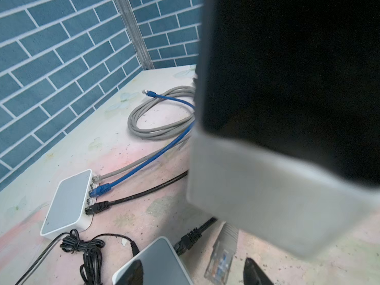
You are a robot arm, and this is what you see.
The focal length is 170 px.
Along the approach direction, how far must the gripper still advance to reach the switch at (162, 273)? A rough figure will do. 0.05 meters.
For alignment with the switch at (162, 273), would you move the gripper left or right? Left.
